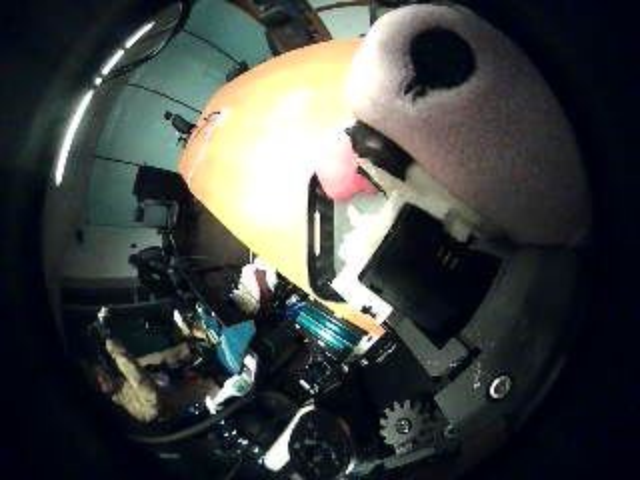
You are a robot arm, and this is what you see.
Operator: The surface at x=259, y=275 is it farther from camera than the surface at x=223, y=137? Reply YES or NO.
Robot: YES
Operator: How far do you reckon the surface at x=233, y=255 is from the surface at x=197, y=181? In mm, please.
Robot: 1295
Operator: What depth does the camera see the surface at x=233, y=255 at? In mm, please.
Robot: 1990
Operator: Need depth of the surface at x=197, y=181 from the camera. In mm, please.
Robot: 942
